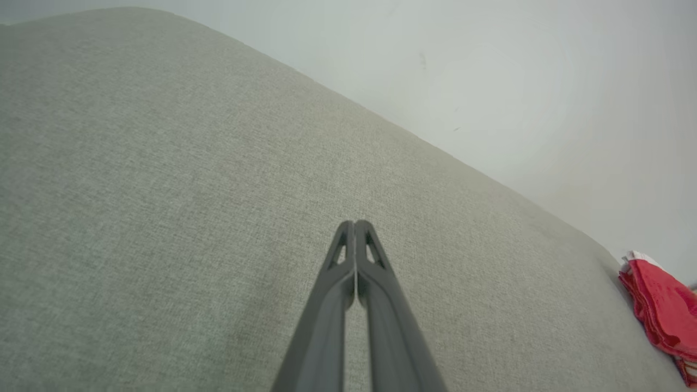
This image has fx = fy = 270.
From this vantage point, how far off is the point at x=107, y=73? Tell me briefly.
Depth: 8.2 inches.

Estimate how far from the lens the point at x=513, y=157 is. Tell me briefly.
Roughly 26.8 inches.

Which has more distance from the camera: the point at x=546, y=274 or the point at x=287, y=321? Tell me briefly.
The point at x=546, y=274.

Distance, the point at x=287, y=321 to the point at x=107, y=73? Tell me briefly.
I get 9.4 inches.

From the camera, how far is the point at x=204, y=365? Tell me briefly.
4.6 inches from the camera.

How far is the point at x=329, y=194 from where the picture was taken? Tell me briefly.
The depth is 8.5 inches.

